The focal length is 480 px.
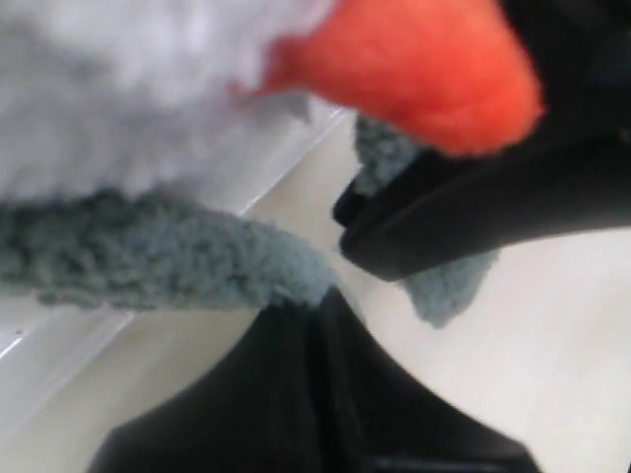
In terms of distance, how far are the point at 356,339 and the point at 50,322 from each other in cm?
13.6

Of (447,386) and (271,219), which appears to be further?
(447,386)

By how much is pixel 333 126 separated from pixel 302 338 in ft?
0.523

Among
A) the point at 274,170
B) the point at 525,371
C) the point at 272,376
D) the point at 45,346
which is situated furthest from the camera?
the point at 525,371

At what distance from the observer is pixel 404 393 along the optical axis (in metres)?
0.072

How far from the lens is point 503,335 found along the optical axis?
26.0 cm

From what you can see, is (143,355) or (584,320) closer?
(143,355)

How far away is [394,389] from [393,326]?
0.545 ft

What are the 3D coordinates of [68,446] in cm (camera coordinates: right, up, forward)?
(-8.8, -8.3, 17.5)

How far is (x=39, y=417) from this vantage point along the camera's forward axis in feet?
0.565

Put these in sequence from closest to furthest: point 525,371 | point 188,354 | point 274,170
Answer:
point 188,354
point 274,170
point 525,371

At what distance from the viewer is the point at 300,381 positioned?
0.073m

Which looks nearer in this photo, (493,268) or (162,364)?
(162,364)

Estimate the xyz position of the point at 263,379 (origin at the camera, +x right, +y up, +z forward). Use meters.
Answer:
(-0.008, -0.025, 0.074)

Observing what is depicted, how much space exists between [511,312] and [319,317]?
0.199 meters

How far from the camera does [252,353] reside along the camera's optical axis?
8.3 centimetres

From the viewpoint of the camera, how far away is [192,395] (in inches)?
2.67

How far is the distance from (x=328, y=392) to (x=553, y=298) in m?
0.245

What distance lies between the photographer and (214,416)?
61mm

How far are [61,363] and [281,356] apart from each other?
5.18 inches

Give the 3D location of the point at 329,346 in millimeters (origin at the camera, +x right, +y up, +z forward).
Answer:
(3, -24, 88)

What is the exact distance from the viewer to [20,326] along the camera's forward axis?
0.172 meters

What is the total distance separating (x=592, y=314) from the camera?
289 mm
